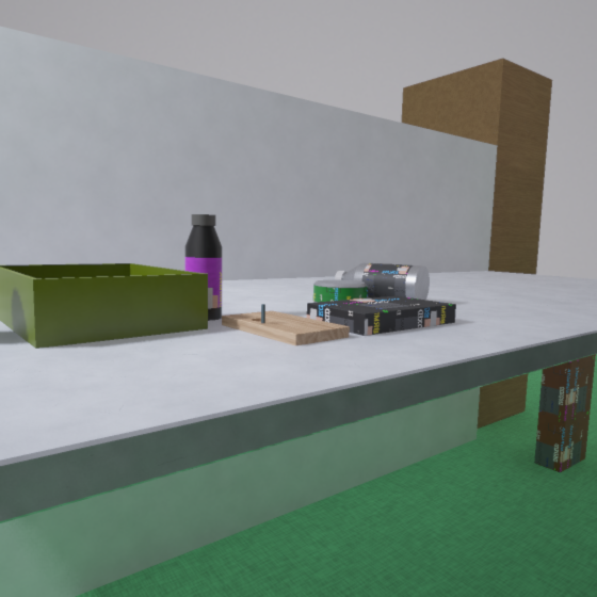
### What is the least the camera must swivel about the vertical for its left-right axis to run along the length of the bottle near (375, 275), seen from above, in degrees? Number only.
36

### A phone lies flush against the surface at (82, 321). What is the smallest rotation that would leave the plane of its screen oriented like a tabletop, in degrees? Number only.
90

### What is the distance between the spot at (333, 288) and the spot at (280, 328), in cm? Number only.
26

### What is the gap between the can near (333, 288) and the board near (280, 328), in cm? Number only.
15

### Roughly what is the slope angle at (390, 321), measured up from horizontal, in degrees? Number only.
90

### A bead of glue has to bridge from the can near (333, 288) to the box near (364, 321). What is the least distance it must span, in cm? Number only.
7

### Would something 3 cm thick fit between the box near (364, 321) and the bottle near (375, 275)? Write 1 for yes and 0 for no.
1

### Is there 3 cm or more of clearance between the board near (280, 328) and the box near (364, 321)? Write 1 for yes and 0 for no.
0

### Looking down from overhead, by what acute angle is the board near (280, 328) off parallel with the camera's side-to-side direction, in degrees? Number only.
50

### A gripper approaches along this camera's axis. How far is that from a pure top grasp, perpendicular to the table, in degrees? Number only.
83

